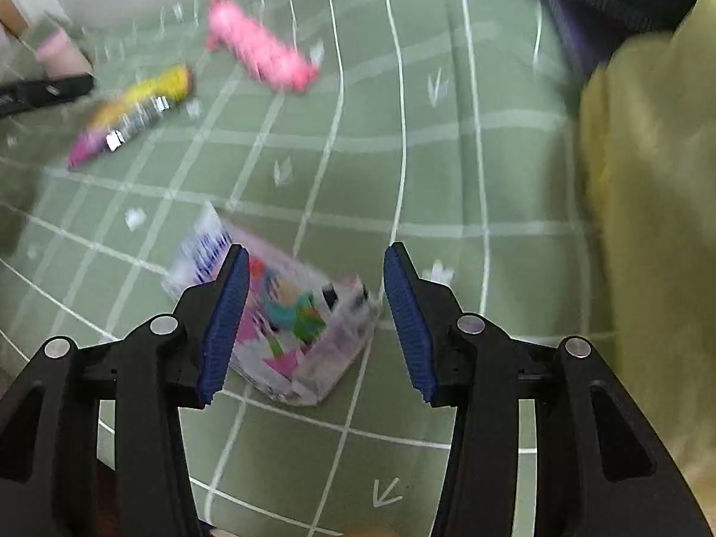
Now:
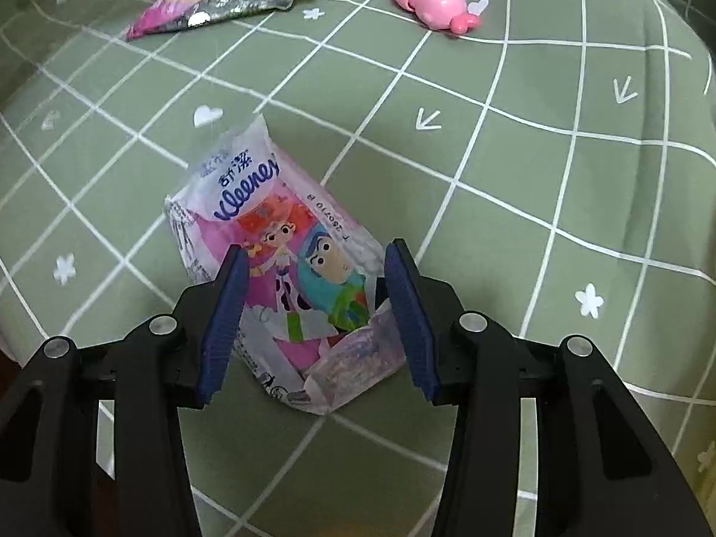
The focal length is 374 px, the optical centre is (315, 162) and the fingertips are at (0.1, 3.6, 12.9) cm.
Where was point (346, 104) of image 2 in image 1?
[229, 178]
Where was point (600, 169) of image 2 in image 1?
[429, 164]
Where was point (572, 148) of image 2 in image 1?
[404, 153]
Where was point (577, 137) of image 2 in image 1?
[406, 143]
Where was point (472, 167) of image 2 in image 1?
[322, 196]
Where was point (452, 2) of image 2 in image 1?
[288, 64]
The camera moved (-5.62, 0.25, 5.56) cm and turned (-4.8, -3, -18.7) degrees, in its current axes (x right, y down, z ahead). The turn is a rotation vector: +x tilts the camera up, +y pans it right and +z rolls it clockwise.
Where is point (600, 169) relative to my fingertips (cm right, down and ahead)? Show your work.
Match in image 1: (429, 164)
Lens distortion: too large to triangulate
Depth by eye ≈ 12.8 cm
Right of the camera ≈ 12.4 cm
Down from the camera ≈ 0.3 cm
From the fingertips = (right, down, depth) - fingertips = (12.4, 0.3, 12.8) - (0.1, 3.6, 12.9) = (12.3, -3.3, -0.1) cm
If I closed now, would that point be between the fingertips? no
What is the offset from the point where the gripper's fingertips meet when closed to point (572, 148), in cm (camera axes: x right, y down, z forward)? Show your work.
Match in image 1: (404, 153)
Lens distortion: too large to triangulate
Depth by eye ≈ 14.1 cm
Right of the camera ≈ 11.7 cm
Down from the camera ≈ -0.6 cm
From the fingertips = (right, down, depth) - fingertips = (11.7, -0.6, 14.1) - (0.1, 3.6, 12.9) = (11.6, -4.2, 1.2) cm
If I closed now, would that point be between the fingertips? no
